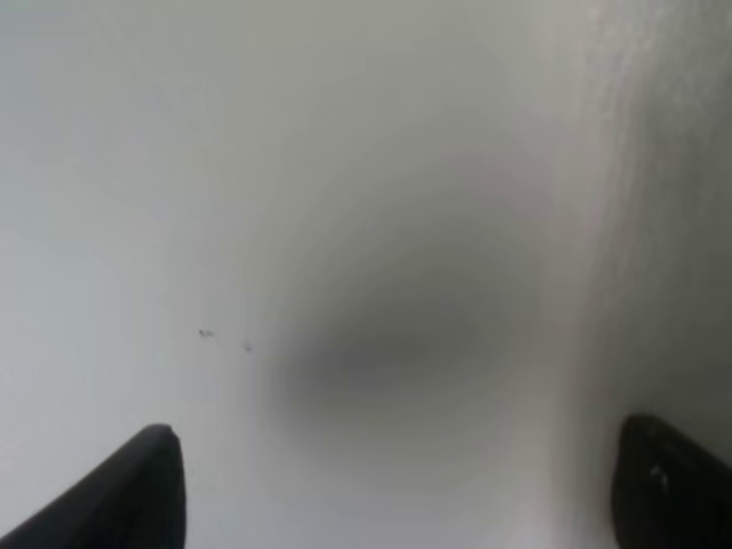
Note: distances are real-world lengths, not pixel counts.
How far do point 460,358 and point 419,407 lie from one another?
0.014 metres

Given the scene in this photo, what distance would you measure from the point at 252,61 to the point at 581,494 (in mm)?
110

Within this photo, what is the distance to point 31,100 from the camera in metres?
0.144

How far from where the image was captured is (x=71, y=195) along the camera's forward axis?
0.479 ft

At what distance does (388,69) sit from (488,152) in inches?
1.01

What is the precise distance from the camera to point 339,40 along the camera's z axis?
13.7 centimetres

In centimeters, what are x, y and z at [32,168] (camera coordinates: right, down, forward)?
(-6.9, -2.1, 14.6)

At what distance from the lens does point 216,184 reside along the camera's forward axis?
0.143 meters

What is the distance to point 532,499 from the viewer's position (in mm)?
146

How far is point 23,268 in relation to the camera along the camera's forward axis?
0.150 meters

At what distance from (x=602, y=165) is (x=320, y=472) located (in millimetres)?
86

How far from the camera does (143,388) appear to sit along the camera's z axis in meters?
0.152

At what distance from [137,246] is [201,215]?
0.015m

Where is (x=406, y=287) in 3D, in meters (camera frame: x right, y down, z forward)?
(0.009, 0.003, 0.143)

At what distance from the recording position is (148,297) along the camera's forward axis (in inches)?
5.84

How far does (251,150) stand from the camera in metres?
0.142

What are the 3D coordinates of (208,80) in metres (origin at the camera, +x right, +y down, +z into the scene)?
(-0.031, -0.038, 0.140)

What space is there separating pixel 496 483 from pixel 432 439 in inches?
0.63
